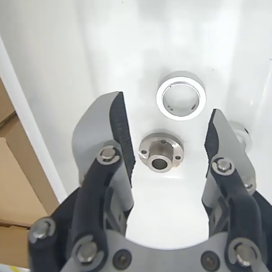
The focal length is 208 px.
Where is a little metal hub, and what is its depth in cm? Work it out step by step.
Location: (159, 154)
Edges: (151, 134), (170, 169)
Apparent size = √((170 − 151)² + (169 − 134)²) = 40 px
Real size ≈ 4.7 cm
Depth = focal length × real size / apparent size = 208 × 4.7 / 40 = 24.4 cm
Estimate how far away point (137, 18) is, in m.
0.181
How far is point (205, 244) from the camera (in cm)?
6.3
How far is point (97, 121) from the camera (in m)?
0.104
